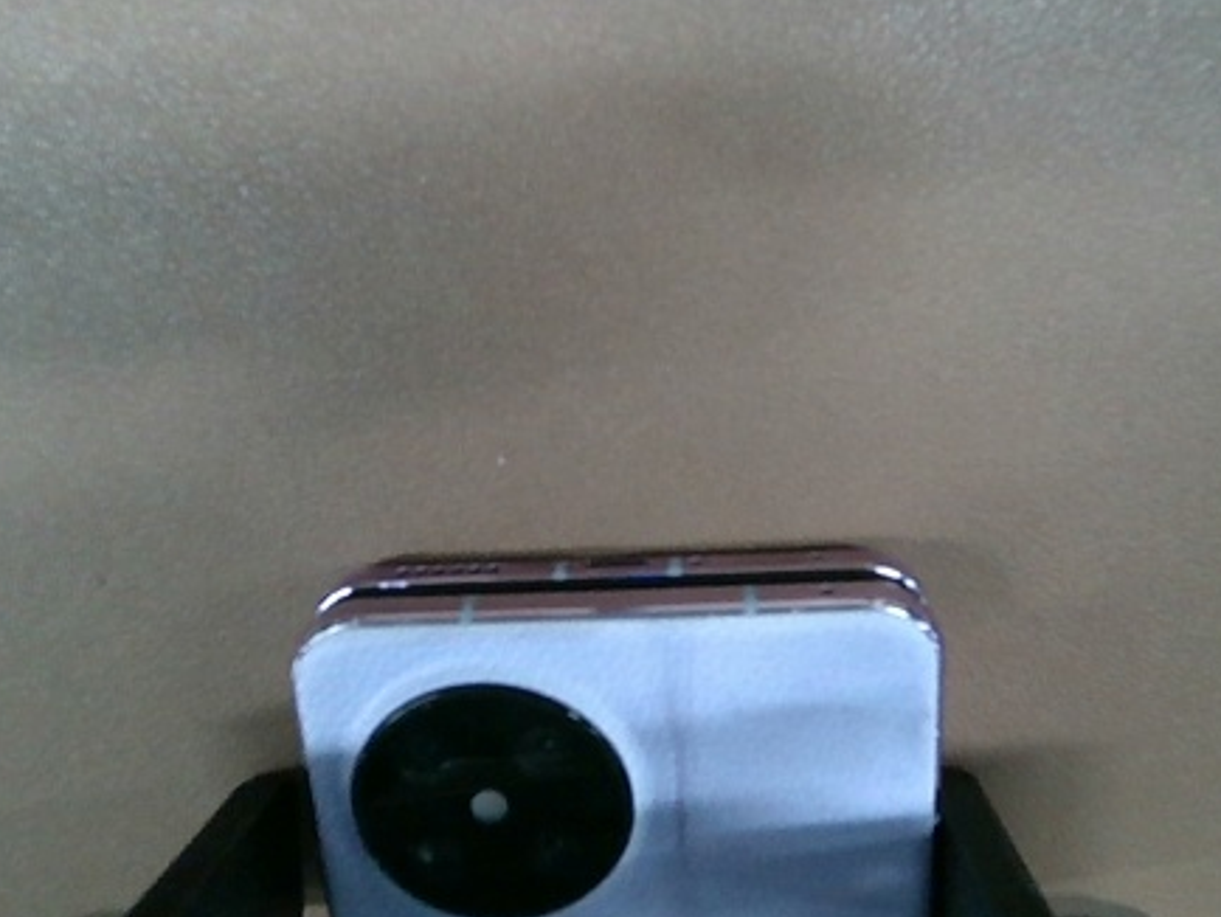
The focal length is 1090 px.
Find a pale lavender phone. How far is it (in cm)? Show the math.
Pixel: (620, 805)
Opposite edges: (319, 807), (932, 807)
Size in the image = 932 − 319 = 613 px
Actual size ≈ 7.1 cm
Depth = focal length × actual size ÷ size in the image = 1090 × 7.1 ÷ 613 = 12.6 cm
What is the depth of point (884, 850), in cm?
12.7
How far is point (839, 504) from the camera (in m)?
0.131
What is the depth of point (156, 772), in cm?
14.1
